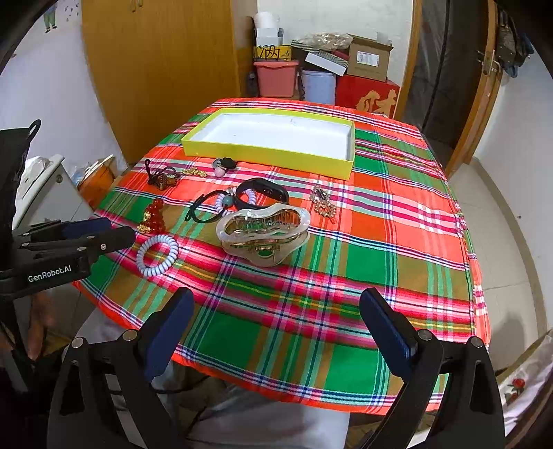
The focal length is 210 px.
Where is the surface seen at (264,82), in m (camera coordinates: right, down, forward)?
(-0.057, -0.756, 0.882)

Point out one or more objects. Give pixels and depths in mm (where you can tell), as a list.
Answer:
- pale blue spiral hair tie [157, 255]
- black wristband [263, 189]: 260 mm
- empty yellow box [266, 157]: 294 mm

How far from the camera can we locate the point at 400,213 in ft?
0.808

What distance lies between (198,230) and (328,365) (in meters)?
0.195

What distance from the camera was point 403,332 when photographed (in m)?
0.070

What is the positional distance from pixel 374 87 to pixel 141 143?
1368 mm

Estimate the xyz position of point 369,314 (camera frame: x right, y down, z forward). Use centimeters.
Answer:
(4.9, 4.4, 9.8)

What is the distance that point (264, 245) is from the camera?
7.38 inches

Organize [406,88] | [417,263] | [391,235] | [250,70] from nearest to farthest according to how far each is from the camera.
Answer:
[417,263]
[391,235]
[250,70]
[406,88]

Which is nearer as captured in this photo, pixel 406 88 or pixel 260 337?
pixel 260 337

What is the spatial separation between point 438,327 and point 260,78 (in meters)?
1.153

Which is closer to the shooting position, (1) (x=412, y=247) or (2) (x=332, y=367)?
(2) (x=332, y=367)

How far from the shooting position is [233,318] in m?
0.174

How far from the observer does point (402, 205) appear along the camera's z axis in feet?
0.833

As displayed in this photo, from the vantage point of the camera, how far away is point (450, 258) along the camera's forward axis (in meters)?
0.201

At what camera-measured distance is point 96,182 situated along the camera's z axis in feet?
2.157

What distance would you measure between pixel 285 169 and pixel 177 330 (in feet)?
0.864

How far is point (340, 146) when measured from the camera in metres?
0.338
